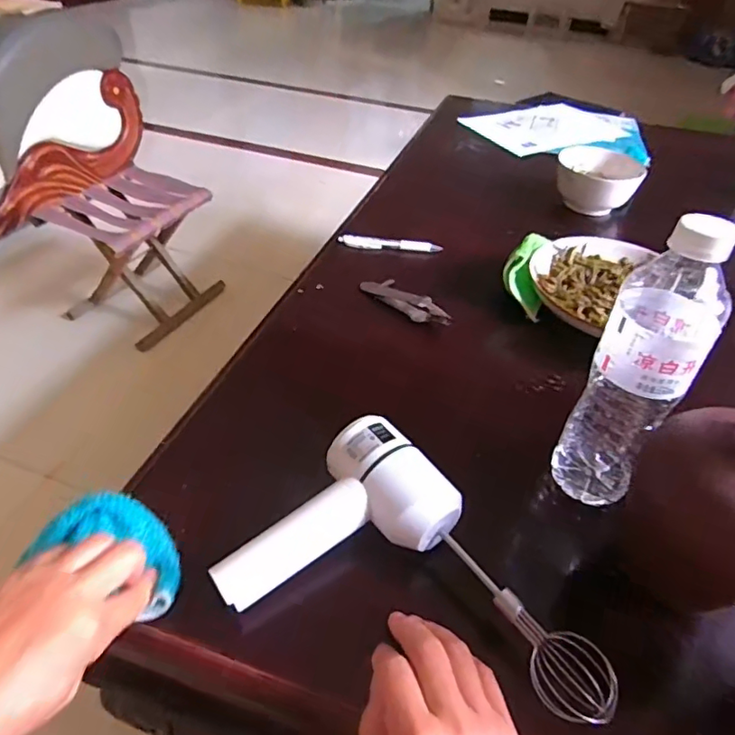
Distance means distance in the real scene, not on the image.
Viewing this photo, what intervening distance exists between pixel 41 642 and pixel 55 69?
75.30 inches

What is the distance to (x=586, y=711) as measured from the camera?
0.31 metres

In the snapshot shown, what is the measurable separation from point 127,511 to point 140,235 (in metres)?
0.97

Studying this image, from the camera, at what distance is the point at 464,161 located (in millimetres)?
976

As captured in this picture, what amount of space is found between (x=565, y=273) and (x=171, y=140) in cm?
204.3

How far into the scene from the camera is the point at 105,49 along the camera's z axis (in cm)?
180.3

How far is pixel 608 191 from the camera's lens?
82.6 cm

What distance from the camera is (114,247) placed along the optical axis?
116.9 centimetres

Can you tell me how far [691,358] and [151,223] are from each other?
1133 millimetres

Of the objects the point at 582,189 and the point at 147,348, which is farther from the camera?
the point at 147,348

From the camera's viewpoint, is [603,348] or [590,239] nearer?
[603,348]

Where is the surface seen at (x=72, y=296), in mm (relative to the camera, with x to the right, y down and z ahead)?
(-904, -217, 1657)

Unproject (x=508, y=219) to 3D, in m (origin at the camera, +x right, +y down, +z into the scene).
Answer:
(0.232, -0.242, 0.882)

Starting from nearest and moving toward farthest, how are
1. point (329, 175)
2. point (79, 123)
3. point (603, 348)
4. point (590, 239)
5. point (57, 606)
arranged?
point (57, 606), point (603, 348), point (590, 239), point (79, 123), point (329, 175)

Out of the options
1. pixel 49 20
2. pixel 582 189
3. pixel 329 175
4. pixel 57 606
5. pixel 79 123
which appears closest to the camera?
pixel 57 606

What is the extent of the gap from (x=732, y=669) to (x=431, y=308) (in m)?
0.39

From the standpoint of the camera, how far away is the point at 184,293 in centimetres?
147.1

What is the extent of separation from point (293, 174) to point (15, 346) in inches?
48.97

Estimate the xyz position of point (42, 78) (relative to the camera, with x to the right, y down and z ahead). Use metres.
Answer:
(-0.969, -0.864, 1.611)

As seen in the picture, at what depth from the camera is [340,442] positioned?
398 millimetres

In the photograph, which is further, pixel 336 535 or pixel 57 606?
pixel 336 535

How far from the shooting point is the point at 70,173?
178.1cm

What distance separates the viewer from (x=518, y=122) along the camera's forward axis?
1169 millimetres
